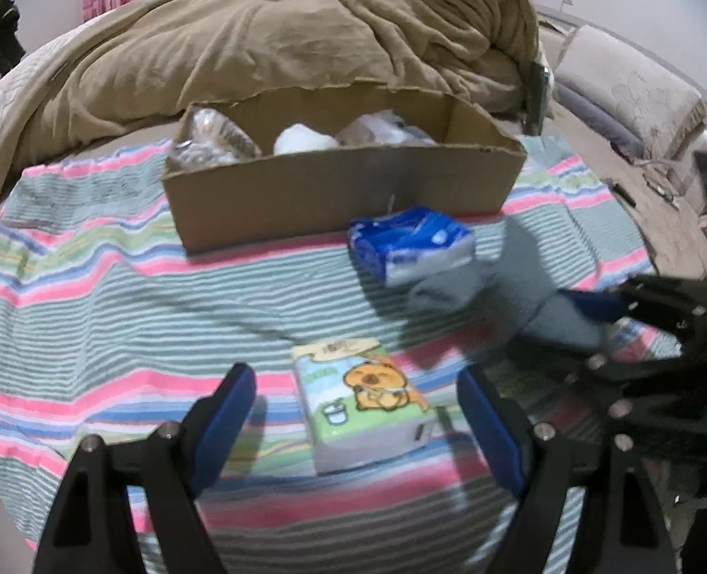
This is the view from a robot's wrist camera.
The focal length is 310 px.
### In the actual world, the open cardboard box near [341, 192] is how far from the rumpled tan blanket near [257, 43]? Answer in a sentence.
Measured point to point, the open cardboard box near [341, 192] and the rumpled tan blanket near [257, 43] are 35.2 centimetres apart.

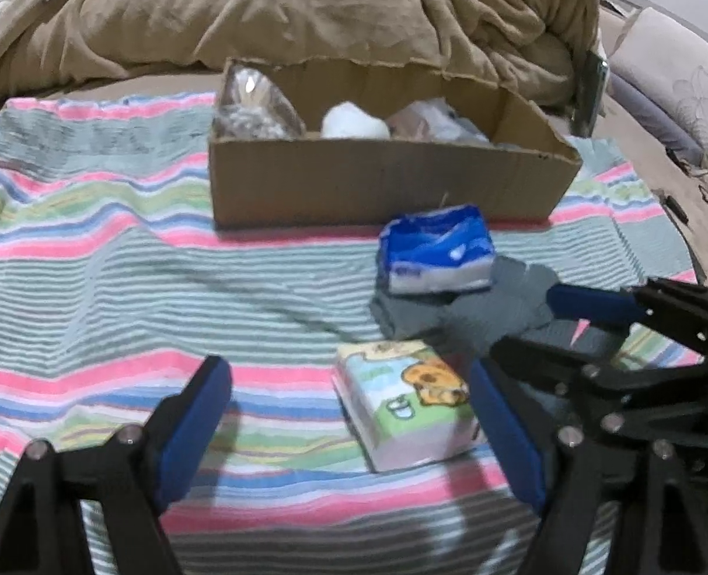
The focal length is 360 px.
### In the actual world, the cartoon-printed tissue pack near [410, 403] is how far from the spot at [588, 203]? Answer in a sentence.
Measured point to point, the cartoon-printed tissue pack near [410, 403] and the spot at [588, 203] are 29.0 centimetres apart.

